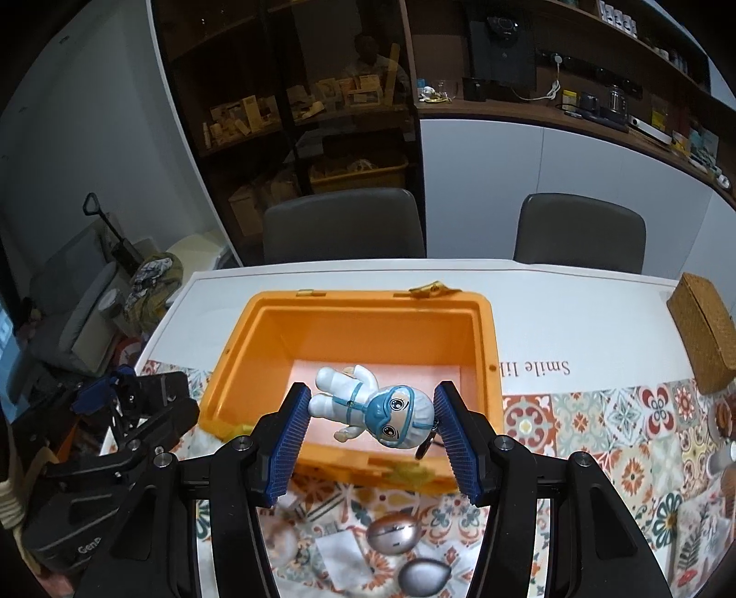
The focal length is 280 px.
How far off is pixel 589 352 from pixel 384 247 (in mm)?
474

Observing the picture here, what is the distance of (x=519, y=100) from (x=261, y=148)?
4.061 feet

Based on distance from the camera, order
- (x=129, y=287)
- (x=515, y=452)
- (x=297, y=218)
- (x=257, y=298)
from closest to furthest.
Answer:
(x=515, y=452) → (x=257, y=298) → (x=297, y=218) → (x=129, y=287)

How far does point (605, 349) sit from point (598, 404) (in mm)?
112

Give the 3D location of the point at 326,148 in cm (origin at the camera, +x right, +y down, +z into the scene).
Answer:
(-20.9, -76.9, 111.9)

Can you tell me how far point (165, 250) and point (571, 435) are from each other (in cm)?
223.2

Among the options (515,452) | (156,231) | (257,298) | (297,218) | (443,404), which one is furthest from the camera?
(156,231)

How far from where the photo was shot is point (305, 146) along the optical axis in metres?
1.267

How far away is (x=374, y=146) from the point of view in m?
1.103

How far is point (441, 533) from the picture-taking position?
0.840 ft

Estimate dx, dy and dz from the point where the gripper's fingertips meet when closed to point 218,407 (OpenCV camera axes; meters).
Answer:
(-0.166, 0.061, 0.133)

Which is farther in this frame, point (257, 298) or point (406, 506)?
point (257, 298)

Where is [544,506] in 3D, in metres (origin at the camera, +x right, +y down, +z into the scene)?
(0.215, 0.236, 0.246)

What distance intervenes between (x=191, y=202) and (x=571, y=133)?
1844 millimetres

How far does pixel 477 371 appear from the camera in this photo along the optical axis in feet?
0.835

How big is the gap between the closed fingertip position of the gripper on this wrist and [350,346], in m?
0.257

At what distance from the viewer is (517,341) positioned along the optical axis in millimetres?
415

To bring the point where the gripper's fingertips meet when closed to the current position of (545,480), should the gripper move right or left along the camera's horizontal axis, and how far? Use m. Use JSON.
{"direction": "right", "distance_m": 0.046}

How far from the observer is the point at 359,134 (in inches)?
41.83

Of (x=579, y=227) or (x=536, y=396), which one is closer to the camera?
(x=536, y=396)

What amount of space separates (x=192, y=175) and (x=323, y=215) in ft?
3.906

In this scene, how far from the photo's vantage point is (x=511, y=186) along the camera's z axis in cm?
77.2

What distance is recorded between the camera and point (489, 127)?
2.093 ft

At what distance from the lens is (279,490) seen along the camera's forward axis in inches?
2.54

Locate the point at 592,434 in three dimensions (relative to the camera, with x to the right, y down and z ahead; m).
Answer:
(0.315, 0.167, 0.289)

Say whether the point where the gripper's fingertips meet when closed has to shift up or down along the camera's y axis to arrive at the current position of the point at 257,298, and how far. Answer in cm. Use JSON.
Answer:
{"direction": "up", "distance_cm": 6.1}

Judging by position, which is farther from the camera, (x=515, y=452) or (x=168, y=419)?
(x=168, y=419)
